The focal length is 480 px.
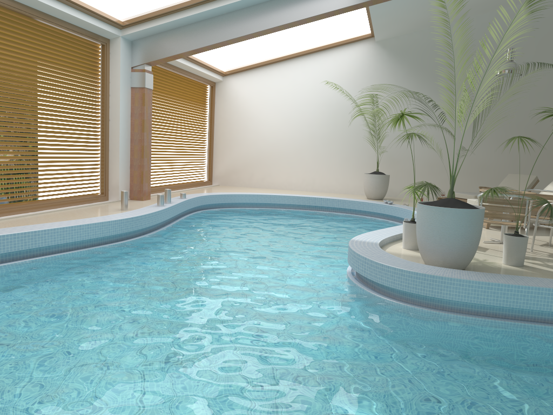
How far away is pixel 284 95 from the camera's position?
13.6m

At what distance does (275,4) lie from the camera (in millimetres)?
8443

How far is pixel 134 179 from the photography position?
31.1ft

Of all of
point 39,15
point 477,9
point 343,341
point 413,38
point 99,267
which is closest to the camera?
point 343,341

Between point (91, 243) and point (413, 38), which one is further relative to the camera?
point (413, 38)

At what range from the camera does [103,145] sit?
29.5 ft

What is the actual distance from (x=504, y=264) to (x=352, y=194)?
8.22 m

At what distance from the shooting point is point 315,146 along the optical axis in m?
13.5

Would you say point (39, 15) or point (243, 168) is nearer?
point (39, 15)

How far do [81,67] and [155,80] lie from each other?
2.63m

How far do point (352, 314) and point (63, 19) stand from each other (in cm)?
662

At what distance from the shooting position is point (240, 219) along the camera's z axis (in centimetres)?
936

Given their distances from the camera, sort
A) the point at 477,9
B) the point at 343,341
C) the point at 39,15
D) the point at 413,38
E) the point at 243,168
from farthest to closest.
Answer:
the point at 243,168
the point at 413,38
the point at 477,9
the point at 39,15
the point at 343,341

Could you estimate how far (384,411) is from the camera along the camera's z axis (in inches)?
102

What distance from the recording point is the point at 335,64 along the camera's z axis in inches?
517

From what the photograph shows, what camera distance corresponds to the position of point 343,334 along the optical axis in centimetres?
366

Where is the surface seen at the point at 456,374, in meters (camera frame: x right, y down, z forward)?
(1.16, 1.07, 3.08)

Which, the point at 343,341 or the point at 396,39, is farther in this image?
the point at 396,39

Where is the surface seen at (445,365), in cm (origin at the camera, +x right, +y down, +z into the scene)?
(113, 106, 320)

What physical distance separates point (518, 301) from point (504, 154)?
9337 mm

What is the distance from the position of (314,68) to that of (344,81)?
93 centimetres

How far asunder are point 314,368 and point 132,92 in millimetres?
7645

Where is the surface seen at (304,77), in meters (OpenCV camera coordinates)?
(0.78, -3.65, 13.39)
